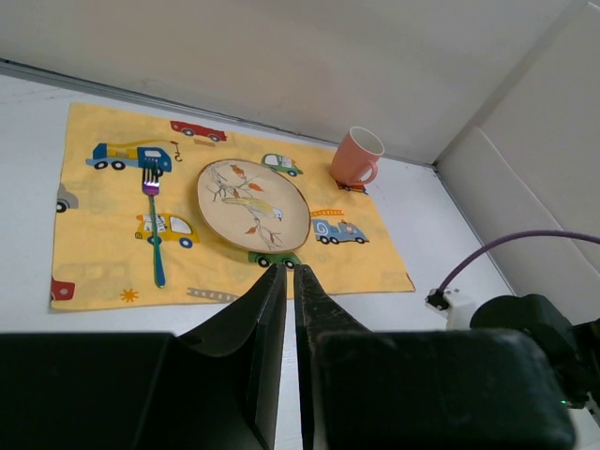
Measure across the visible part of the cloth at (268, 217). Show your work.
Physical span ≈ 55.8 cm
Edges: (57, 205), (384, 225)
Span in the image = √((384 − 57)² + (225 − 205)²) = 328 px
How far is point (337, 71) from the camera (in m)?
0.761
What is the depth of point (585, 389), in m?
0.320
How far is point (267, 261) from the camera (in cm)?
55.8
